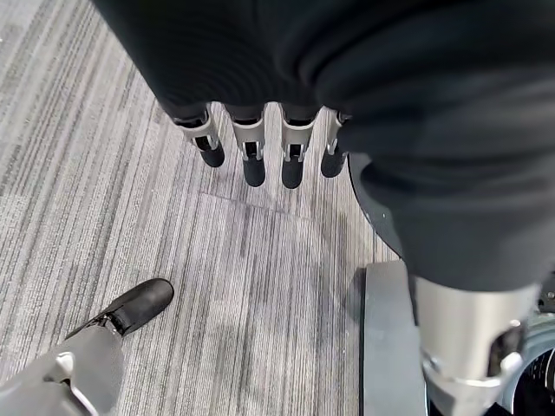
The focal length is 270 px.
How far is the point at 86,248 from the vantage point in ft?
1.522

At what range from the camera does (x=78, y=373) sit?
8.55 inches

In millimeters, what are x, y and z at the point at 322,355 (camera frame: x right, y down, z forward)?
(86, 300, 617)

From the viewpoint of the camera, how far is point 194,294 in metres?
0.524

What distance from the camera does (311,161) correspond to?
73.1 centimetres

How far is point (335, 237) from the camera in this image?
70.9cm

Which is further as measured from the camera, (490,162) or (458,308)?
(458,308)

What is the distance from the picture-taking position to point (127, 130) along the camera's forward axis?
1.743 feet

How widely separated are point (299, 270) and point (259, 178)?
0.474m

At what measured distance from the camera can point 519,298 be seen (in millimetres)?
63

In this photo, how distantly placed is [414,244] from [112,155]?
0.588 meters

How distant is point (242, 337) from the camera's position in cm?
54.5

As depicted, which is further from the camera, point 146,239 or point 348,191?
point 348,191

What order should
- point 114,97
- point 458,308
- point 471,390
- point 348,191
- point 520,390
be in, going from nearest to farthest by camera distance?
point 458,308, point 471,390, point 520,390, point 114,97, point 348,191

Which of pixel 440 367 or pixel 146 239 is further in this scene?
pixel 146 239

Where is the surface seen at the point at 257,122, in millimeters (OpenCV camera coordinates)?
(-13, -48, 128)

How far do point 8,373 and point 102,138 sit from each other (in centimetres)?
40.5

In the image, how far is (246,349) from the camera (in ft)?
1.788

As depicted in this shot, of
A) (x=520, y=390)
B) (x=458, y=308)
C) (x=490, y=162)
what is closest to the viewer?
(x=490, y=162)

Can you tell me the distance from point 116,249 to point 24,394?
1.080ft

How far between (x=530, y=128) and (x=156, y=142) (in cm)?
60.8

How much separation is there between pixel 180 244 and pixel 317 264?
1.054 feet

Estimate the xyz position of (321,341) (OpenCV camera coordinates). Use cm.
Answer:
(8.5, 27.1, 62.3)
